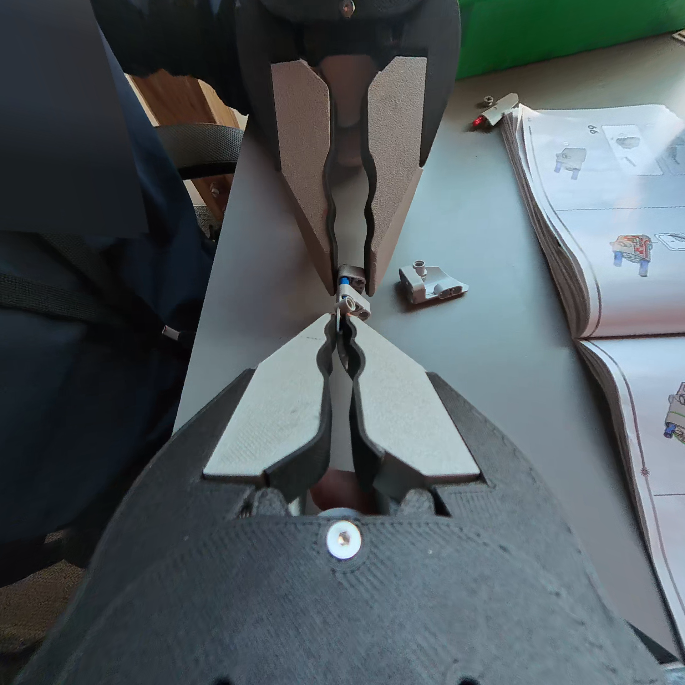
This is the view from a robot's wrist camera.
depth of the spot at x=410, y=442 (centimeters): 7.2
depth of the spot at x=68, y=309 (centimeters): 17.2
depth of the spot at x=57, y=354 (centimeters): 16.7
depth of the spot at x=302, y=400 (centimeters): 8.3
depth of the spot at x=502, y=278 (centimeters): 18.3
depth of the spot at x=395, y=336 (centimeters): 17.3
